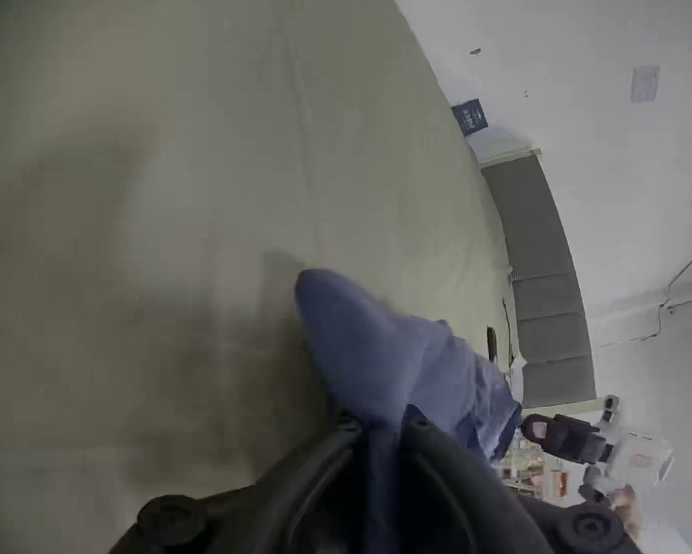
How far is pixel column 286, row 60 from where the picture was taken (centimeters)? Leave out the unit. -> 15.2
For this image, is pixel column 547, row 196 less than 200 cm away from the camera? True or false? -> true
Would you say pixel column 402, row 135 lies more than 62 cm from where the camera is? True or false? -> false
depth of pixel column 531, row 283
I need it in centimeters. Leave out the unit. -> 93.3
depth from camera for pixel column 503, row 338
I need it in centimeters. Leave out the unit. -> 73.5
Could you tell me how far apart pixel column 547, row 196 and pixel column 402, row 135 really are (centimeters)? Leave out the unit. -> 107.5
